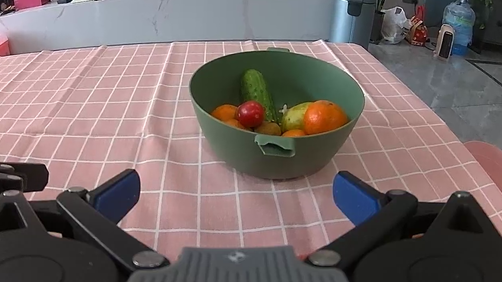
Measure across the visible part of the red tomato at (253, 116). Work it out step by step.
Physical size: about 2.7 cm
Endpoints: (241, 104), (260, 124)
Apparent size = sqrt((260 - 241)^2 + (124 - 104)^2) = 28 px
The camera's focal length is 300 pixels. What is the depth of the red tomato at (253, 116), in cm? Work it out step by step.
Depth = focal length * physical size / apparent size = 300 * 2.7 / 28 = 28.9 cm
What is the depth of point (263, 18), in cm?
174.8
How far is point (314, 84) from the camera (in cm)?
38.7
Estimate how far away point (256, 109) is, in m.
0.29
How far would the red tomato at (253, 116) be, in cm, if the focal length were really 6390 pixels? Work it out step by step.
Depth = focal length * physical size / apparent size = 6390 * 2.7 / 28 = 616.2 cm
